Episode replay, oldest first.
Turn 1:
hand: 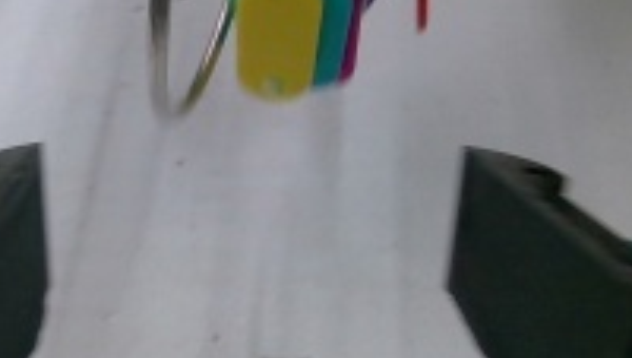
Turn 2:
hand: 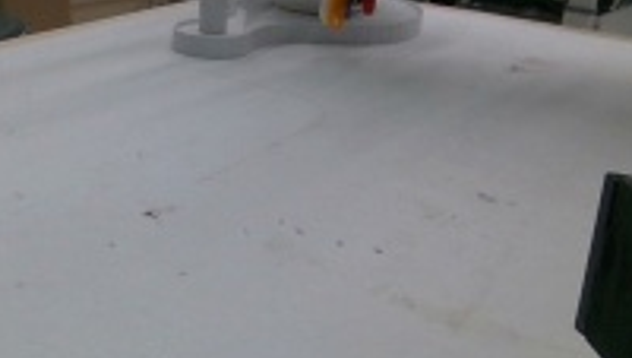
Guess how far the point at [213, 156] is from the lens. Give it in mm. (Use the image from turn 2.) about 329 millimetres
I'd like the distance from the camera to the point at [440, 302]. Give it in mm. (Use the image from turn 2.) about 241 millimetres
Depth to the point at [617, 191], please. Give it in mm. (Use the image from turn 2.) about 97 millimetres
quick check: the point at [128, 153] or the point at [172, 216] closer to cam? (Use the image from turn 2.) the point at [172, 216]
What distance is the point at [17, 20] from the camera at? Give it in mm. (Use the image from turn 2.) about 1281 millimetres
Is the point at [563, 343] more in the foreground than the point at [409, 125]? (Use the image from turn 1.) yes
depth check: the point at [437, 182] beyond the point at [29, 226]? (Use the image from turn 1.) yes
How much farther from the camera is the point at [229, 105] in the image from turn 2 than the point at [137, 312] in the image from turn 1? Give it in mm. 166 millimetres
